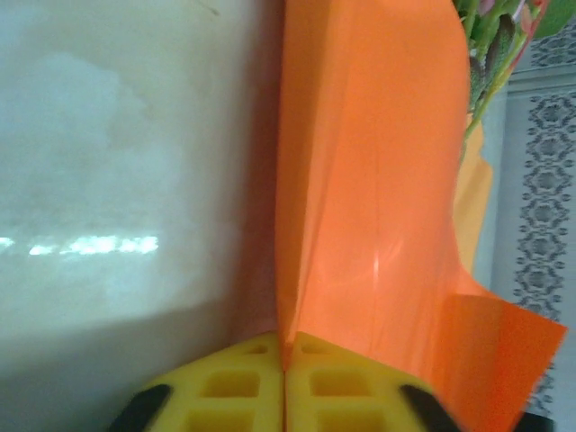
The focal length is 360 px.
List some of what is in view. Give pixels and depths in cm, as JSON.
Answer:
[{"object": "sheet", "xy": [378, 207], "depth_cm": 13.3}]

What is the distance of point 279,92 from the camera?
0.10m

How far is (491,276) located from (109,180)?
757mm

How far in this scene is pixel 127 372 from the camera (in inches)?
2.62

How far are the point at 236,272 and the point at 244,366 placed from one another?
2.4cm

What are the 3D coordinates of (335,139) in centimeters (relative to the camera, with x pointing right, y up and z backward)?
(1.5, 2.3, -10.3)

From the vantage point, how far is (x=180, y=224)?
7.5 cm

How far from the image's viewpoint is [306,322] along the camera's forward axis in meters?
0.11

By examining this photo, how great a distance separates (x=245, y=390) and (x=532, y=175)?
74.8cm

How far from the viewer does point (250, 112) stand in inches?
3.52

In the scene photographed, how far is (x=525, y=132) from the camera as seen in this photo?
2.140ft

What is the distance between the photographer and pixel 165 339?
0.240 ft

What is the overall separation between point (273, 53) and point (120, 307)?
7.2cm

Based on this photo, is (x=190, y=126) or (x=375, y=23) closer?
(x=190, y=126)

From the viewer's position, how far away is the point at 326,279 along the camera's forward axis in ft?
0.37

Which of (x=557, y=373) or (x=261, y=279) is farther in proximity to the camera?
(x=557, y=373)

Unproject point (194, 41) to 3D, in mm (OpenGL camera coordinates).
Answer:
(-18, 37, -74)

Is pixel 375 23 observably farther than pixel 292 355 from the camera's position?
Yes
